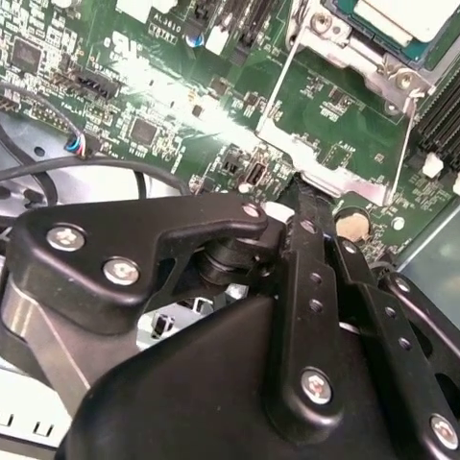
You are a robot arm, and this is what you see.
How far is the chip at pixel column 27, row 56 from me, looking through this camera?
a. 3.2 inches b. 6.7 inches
b
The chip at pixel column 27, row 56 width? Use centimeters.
1.2 centimeters
